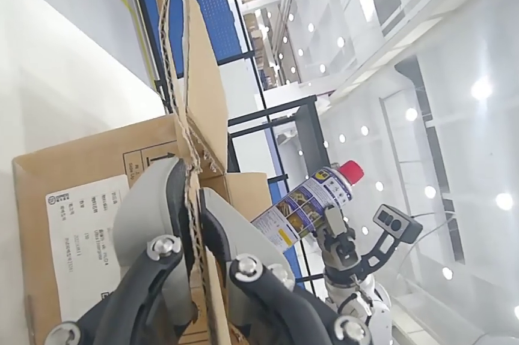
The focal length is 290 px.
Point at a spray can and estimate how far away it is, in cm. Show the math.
Location: (297, 215)
Edge pixels: (299, 186), (323, 217)
Apparent size = sqrt((323 - 299)^2 + (217 - 186)^2) = 39 px
Actual size ≈ 5.7 cm
Distance from the camera = focal length * actual size / apparent size = 290 * 5.7 / 39 = 42.4 cm
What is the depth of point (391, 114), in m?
5.256
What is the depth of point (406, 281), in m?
5.717
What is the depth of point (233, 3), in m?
3.086
